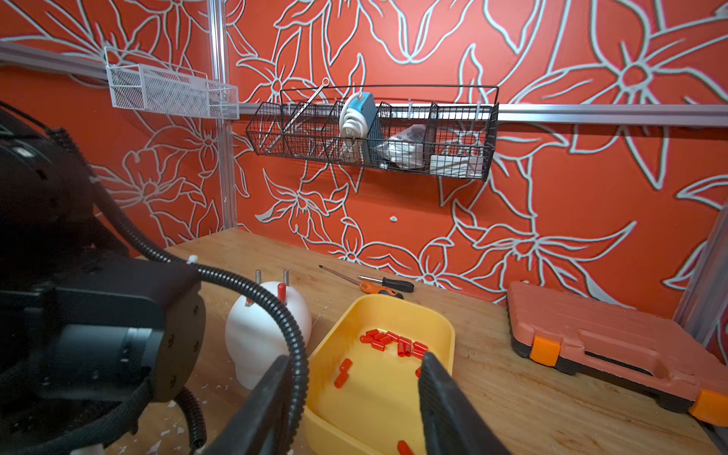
how far ahead of the gripper tips is the yellow plastic tray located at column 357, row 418 along its axis
Report lengths in cm.
12.2 cm
how much up/down does the arm need to go, in the gripper's own frame, to face the yellow plastic tray straight on
Report lengths in cm.
down: 26.2 cm
